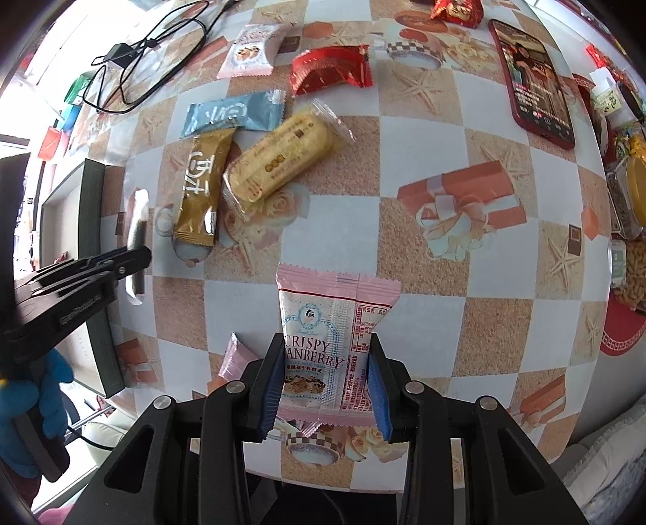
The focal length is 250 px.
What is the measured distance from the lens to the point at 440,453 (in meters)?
0.046

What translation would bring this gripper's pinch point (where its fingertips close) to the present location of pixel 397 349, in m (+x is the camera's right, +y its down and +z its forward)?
(0.071, 0.038, 0.109)

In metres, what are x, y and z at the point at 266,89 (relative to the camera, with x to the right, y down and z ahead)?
(-0.071, -0.224, 0.231)

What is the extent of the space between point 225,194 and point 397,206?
0.598ft

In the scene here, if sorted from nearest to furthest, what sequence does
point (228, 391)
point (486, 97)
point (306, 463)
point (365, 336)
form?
point (228, 391) < point (365, 336) < point (486, 97) < point (306, 463)

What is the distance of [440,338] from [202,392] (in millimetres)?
300

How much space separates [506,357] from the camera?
22.0 centimetres

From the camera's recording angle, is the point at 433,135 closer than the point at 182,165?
Yes

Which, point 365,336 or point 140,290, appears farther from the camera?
point 140,290

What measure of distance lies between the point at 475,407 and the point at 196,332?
11.56 inches

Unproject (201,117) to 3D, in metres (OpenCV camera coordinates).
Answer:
(-0.158, -0.201, 0.241)

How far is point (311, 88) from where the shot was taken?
0.217 meters

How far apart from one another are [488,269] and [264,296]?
235 millimetres

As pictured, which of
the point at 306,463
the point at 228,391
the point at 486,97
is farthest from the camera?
the point at 306,463

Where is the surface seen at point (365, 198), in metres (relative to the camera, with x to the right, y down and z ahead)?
(0.038, -0.074, 0.229)

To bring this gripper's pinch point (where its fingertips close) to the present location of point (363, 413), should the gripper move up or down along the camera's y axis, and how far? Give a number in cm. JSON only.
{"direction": "down", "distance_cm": 2.8}

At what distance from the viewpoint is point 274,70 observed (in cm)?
22.9

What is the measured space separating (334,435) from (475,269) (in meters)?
0.242

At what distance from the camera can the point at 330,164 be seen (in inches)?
9.08

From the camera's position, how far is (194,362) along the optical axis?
10.82 inches

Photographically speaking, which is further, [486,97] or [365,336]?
[486,97]

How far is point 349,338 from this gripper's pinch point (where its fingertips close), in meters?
0.031

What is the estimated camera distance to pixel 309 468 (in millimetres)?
264

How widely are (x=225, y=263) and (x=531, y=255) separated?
34.1 centimetres

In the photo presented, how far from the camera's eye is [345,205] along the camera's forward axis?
233 millimetres

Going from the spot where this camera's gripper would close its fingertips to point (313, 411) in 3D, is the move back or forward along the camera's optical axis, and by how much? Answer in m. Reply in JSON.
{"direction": "back", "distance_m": 0.023}

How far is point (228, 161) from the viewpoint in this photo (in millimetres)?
244
